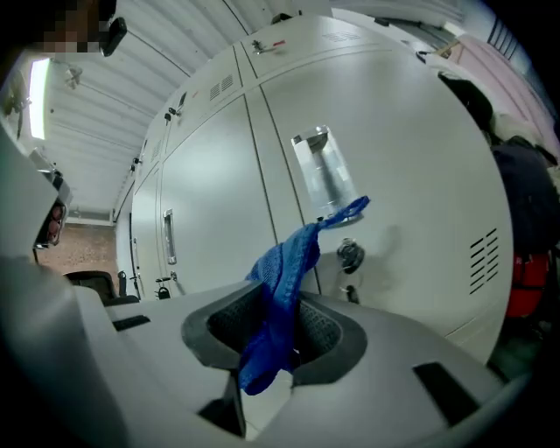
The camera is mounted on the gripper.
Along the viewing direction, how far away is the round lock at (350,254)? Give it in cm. Maybe 10.9cm.
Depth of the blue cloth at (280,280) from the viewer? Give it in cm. It's roughly 8.7cm from the lens.
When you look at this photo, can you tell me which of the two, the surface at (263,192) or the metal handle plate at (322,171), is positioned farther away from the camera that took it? The surface at (263,192), it's more distant.
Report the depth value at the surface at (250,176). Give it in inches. That's 6.0in.
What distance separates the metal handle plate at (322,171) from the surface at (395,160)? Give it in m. My estimate is 0.074m.
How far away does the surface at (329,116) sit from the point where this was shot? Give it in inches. I'd estimate 4.8in.
